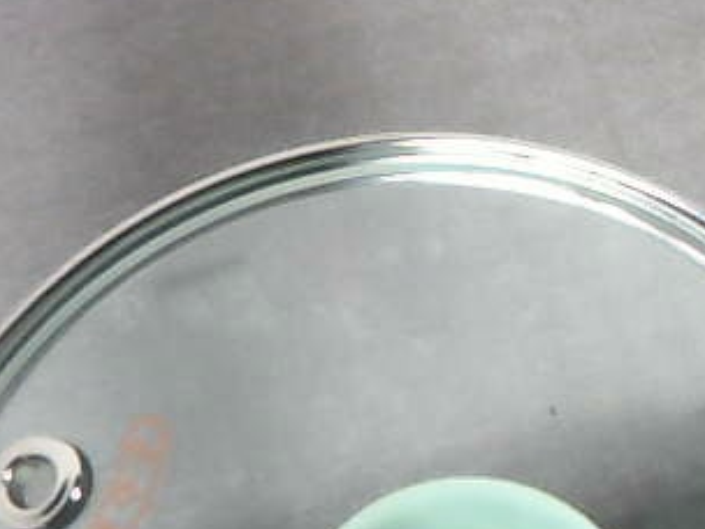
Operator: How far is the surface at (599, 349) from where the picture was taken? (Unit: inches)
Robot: 16.0
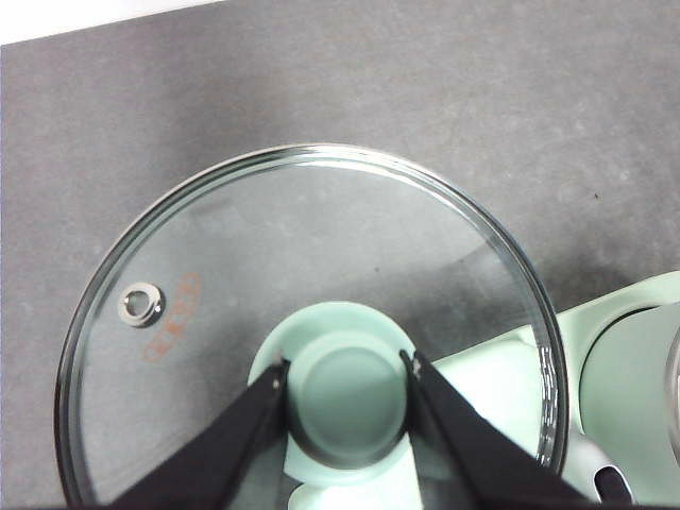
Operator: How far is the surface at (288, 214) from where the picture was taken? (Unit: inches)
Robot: 16.0
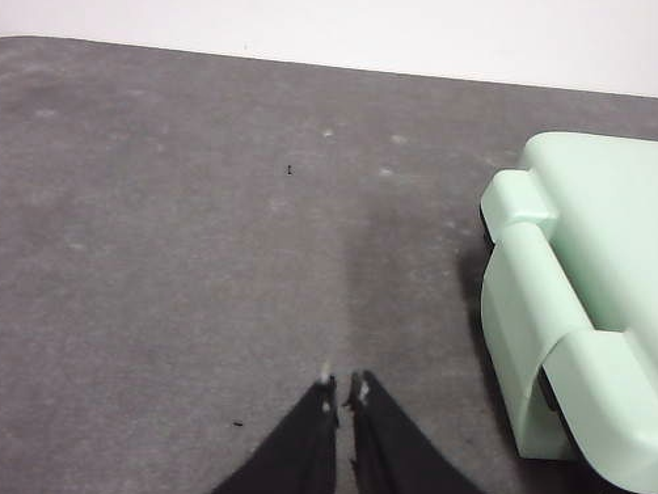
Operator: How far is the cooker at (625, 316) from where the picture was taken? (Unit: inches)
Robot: 8.2
